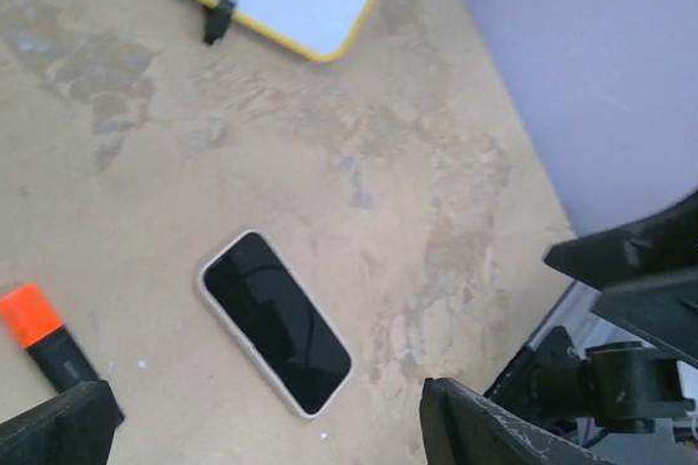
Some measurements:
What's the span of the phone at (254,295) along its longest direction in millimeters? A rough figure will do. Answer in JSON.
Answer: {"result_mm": 150}
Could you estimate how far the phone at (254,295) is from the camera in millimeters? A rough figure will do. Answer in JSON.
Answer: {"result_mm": 426}
